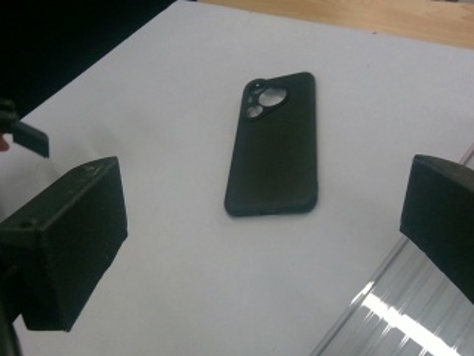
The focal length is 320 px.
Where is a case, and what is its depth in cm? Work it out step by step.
Location: (276, 144)
Endpoints: (234, 144), (316, 144)
Apparent size = 316 − 234 = 82 px
Actual size ≈ 7.6 cm
Distance = focal length × actual size ÷ apparent size = 320 × 7.6 ÷ 82 = 29.7 cm
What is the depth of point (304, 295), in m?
0.213
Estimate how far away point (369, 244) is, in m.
0.218
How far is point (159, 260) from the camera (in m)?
0.271
